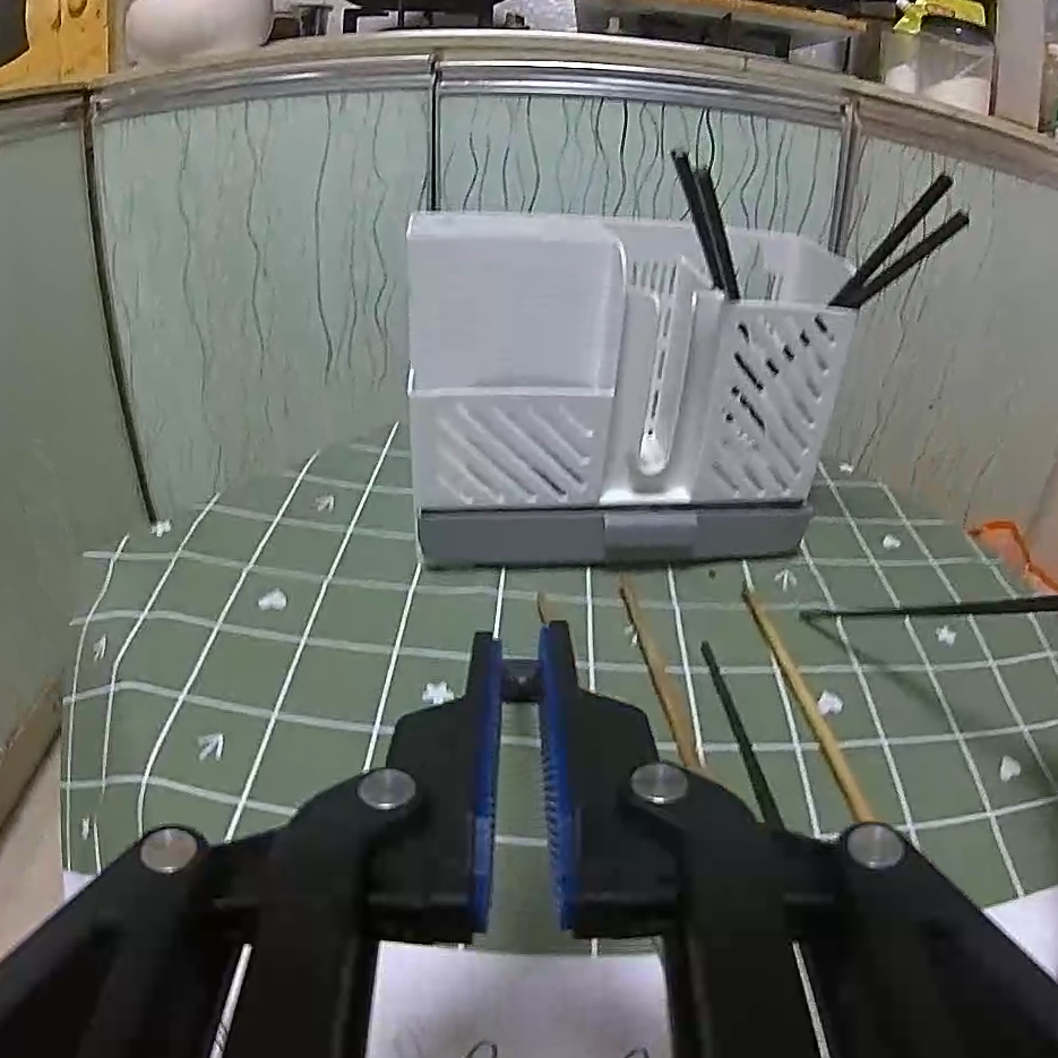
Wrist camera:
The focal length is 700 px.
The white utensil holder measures 16.6 centimetres across.
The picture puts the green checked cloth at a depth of 33.3 centimetres.
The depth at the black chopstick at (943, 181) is 26.8 centimetres.
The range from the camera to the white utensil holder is 34.8 centimetres.
